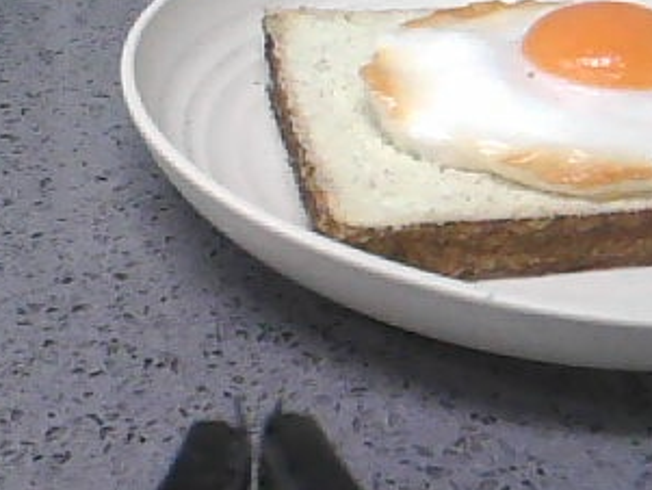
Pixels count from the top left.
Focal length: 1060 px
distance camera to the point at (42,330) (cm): 20.4
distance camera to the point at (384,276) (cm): 17.9
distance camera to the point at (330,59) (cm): 27.5
